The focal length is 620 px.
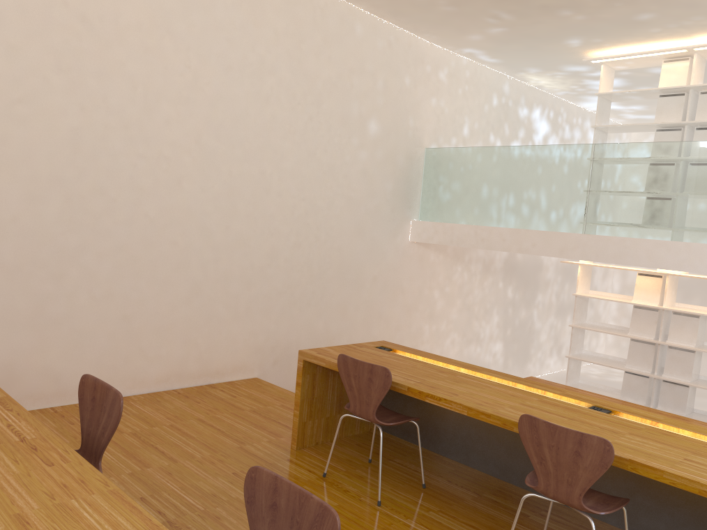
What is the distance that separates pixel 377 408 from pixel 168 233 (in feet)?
7.44

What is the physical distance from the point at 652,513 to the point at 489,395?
943mm

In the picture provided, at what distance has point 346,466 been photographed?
140 inches

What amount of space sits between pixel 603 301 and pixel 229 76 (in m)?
7.67

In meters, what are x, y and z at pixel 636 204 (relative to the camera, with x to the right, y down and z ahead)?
(2.28, -0.49, 4.98)

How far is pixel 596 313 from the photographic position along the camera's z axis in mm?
10016

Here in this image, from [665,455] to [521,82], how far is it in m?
6.13

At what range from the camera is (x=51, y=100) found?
3897 mm

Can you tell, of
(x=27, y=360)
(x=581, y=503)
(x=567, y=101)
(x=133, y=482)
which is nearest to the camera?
(x=581, y=503)

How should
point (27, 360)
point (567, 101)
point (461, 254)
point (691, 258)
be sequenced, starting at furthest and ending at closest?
point (567, 101) → point (461, 254) → point (691, 258) → point (27, 360)

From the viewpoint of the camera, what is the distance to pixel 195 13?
4.52 m

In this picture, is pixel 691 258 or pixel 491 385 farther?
pixel 691 258

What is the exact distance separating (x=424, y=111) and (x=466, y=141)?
810 millimetres

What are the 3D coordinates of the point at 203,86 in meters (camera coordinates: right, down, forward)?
(-1.12, -1.34, 4.63)

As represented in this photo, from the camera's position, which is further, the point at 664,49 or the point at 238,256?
the point at 664,49

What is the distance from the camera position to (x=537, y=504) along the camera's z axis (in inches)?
129

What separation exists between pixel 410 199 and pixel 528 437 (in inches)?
165

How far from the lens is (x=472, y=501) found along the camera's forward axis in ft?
10.6

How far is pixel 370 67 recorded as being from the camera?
5.83m

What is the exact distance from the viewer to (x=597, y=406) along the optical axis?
305cm

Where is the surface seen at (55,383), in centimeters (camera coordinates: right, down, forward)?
(-198, 79, 412)

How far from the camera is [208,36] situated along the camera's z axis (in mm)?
4612

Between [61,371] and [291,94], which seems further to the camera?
[291,94]
